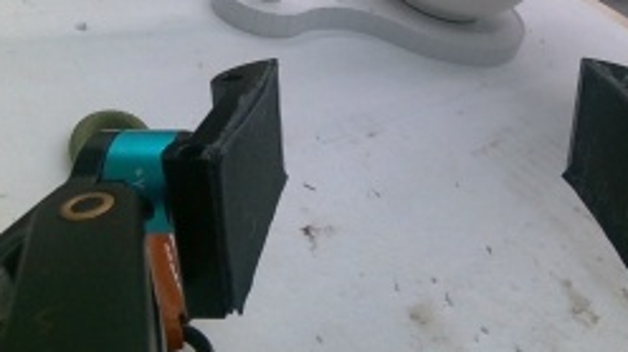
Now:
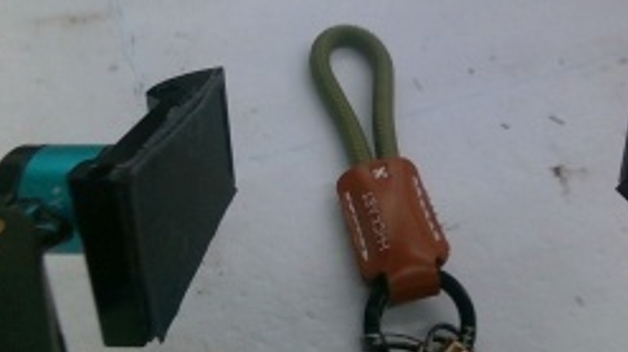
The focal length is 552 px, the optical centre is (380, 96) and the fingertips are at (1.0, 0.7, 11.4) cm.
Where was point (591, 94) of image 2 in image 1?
[342, 164]
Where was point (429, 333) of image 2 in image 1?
out of view
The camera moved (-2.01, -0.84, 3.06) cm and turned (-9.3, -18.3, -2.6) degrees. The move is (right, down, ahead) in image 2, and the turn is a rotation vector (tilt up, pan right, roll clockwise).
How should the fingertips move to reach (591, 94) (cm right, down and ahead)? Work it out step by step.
Same point in image 1: (342, 164)
Lens distortion: small
With the camera's turn undone = (342, 164) rotated by (9.3, 18.3, 2.6) degrees = (520, 76)
Shift in x = 520 - 591 = -71 px
Pixels from centre = 520 - 380 = 140 px
Depth = (focal length * move right - pixels from centre * move ahead) / shift = (552 * (-2.01) - 140 * 3.06) / (-71) = (-1109.52 - 428.4) / (-71) = -1537.92 / (-71) = 21.7 cm
Right of the camera = (x - centre x) * depth / focal length = (591 - 380) * 21.7 / 552 = 8.3 cm
Down from the camera = (y - centre y) * depth / focal length = (94 - 96) * 21.7 / 552 = -0.1 cm
Offset = (right, down, depth) - fingertips = (8.3, -0.1, 21.7) - (1.0, 0.7, 11.4) = (7.3, -0.8, 10.3) cm
Would closing now pinch that exact spot? no
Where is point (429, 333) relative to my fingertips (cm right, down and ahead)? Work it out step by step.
Same point in image 1: out of view, so can't triangulate
Depth ≈ 13.3 cm
Right of the camera = (x - centre x) * depth / focal length = (429 - 380) * 13.3 / 552 = 1.2 cm
Down from the camera = (y - centre y) * depth / focal length = (333 - 96) * 13.3 / 552 = 5.7 cm
Offset = (right, down, depth) - fingertips = (1.2, 5.7, 13.3) - (1.0, 0.7, 11.4) = (0.2, 5.0, 1.9) cm
Would closing now pinch that exact spot? no
